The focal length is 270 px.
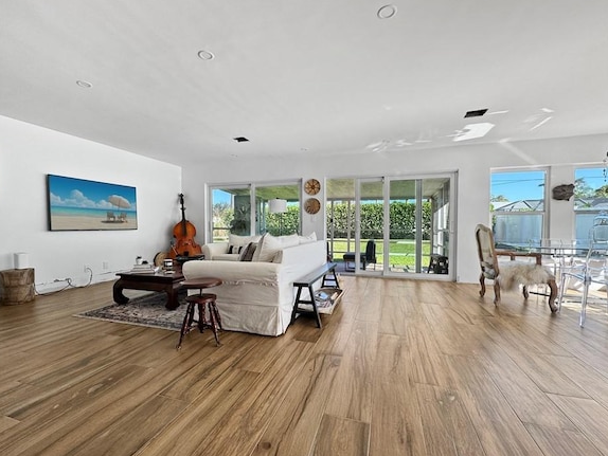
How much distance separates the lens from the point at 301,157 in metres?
6.23

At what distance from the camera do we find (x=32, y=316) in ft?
10.1

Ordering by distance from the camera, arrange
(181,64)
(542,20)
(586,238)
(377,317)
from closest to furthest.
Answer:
(542,20) → (181,64) → (377,317) → (586,238)

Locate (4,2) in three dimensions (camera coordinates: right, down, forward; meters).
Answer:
(-2.01, -1.51, 1.83)

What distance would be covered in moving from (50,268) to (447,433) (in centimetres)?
562

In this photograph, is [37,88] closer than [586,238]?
Yes

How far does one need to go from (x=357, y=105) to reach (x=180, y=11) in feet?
7.30

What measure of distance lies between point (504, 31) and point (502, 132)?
2.98 metres

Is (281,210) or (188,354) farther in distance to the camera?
(281,210)

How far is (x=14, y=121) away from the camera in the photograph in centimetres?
388

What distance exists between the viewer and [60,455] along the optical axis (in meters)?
1.19

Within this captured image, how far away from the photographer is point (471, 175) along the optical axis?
5327 mm

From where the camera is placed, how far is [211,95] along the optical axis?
3237mm

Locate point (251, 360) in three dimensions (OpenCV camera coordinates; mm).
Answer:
(-418, 1053, 2116)

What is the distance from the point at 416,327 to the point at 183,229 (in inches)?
217

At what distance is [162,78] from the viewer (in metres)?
2.82

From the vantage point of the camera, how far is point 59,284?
4.36 metres

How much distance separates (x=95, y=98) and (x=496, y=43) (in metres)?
4.16

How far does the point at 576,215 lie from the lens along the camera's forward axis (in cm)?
496

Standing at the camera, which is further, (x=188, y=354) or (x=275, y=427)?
(x=188, y=354)

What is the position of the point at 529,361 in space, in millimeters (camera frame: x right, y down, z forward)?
(1748, 1043, 2139)

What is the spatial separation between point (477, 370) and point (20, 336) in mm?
4009

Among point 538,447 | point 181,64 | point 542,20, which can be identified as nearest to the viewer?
point 538,447
